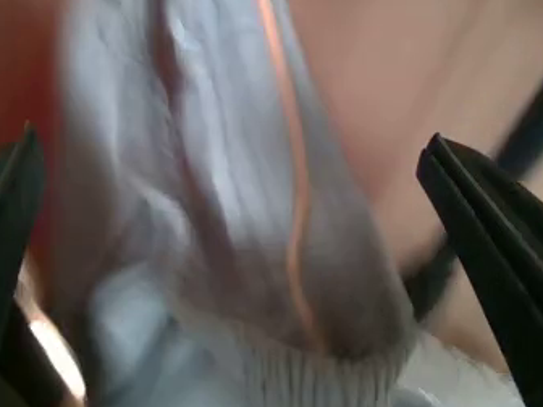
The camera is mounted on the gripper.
Of pixel 408,217 and pixel 367,131, which one is farther from the camera?
Answer: Pixel 408,217.
Camera distance of pixel 377,152?
Answer: About 59.9cm.
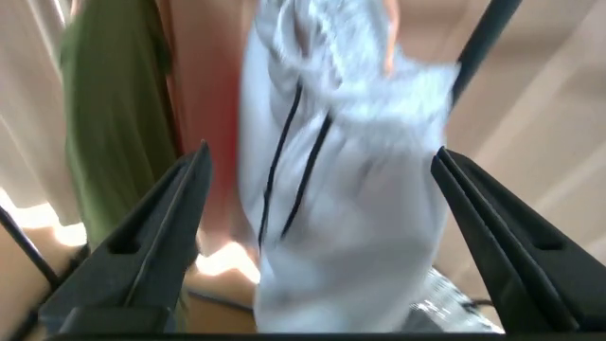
Of pixel 223,15 and pixel 233,323, which one is farther from the camera?
Answer: Pixel 233,323.
Camera distance of pixel 220,272?
Answer: About 99.3cm.
